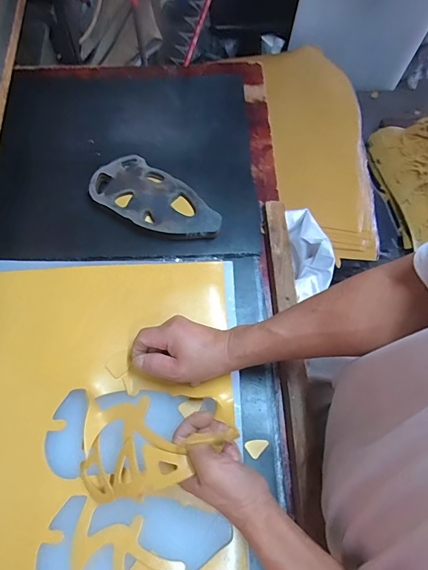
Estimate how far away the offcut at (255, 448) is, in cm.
50.0
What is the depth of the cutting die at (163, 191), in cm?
61.9
